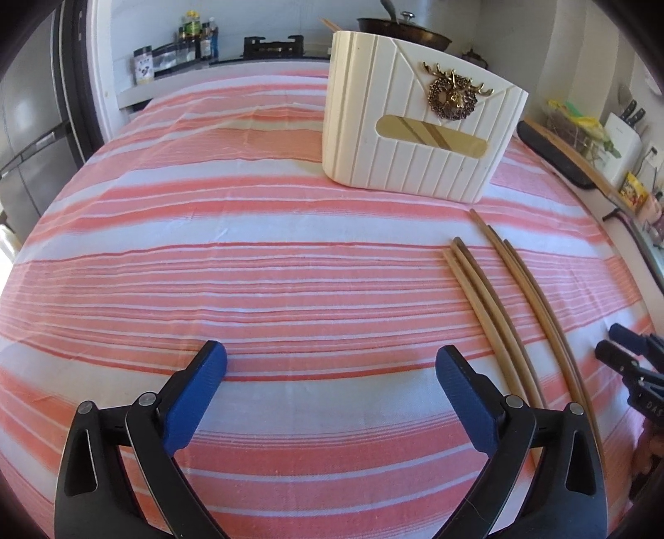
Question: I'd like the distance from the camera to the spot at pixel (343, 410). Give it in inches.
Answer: 3.9in

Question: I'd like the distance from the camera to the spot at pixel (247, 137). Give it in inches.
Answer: 9.5in

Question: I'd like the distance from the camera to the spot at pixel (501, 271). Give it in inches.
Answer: 6.3in

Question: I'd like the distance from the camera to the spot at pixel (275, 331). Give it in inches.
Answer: 4.7in

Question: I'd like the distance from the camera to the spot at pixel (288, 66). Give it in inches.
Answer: 16.4in

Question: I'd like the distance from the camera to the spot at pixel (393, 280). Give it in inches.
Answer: 5.7in

